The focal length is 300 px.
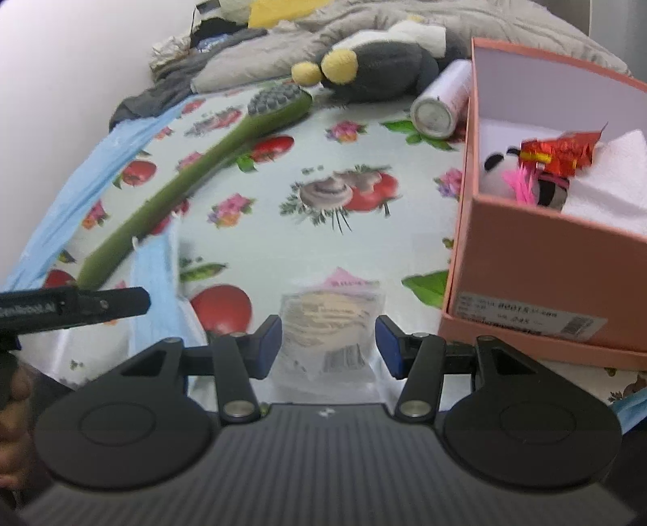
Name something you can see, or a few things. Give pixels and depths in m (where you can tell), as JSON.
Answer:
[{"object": "orange box", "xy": [546, 259], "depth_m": 0.100}, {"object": "clear plastic packet", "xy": [330, 324]}, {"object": "small panda toy", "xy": [501, 170], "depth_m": 0.195}]

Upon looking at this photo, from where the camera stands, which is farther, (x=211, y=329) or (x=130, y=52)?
(x=130, y=52)

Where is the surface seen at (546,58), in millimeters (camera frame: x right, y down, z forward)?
(276, -245, 241)

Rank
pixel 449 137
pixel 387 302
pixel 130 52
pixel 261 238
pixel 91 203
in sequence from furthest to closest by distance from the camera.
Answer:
1. pixel 130 52
2. pixel 91 203
3. pixel 449 137
4. pixel 261 238
5. pixel 387 302

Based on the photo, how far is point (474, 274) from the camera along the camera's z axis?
0.127 m

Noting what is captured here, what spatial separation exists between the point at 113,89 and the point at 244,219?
5.566 ft

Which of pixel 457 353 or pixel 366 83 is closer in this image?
pixel 457 353

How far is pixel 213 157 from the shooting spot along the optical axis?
1.257 feet

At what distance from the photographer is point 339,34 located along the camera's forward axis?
1.736ft

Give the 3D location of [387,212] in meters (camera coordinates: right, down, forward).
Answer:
(0.055, -0.038, 0.276)

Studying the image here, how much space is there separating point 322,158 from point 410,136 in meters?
0.117

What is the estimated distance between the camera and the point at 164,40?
4.506 feet

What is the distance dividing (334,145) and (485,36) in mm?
502

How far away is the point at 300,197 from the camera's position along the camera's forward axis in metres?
0.315

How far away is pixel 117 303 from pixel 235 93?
22.82 inches

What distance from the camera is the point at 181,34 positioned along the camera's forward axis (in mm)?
1402

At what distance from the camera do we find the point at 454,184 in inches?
11.12

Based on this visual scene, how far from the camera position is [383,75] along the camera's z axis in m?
0.350
